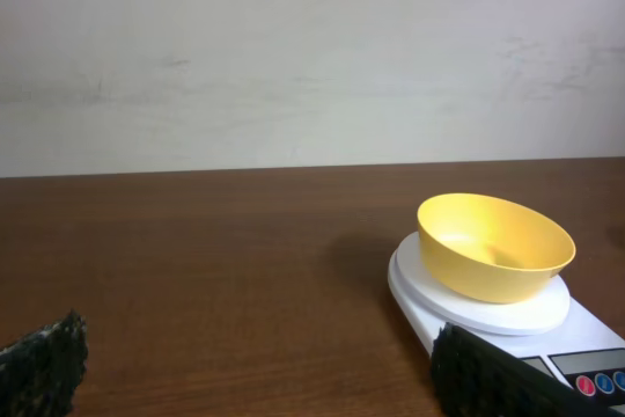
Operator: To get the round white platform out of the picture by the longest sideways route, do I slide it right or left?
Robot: left
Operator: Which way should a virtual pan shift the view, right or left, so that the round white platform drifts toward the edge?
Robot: left
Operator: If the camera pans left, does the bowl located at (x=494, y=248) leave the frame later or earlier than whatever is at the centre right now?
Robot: earlier
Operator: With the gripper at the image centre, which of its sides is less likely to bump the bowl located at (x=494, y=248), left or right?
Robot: left
